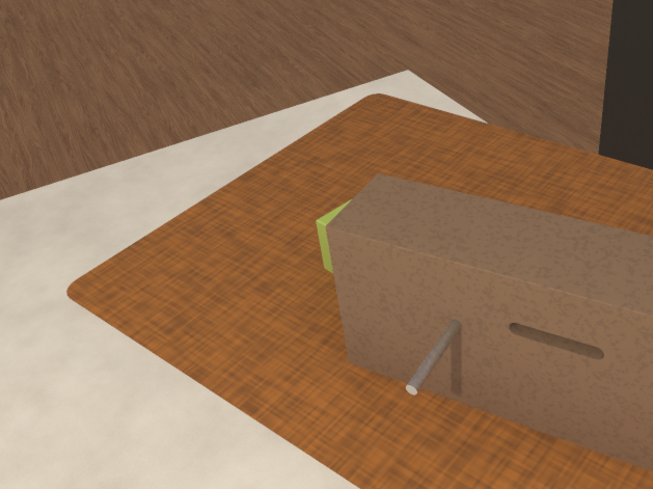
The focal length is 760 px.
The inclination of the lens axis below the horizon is 37°.
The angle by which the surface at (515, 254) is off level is 0°.
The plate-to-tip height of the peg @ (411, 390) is 0.053 m.
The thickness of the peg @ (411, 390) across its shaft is 0.007 m.
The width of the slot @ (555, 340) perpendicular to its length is 0.009 m.
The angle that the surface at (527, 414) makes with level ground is 90°.
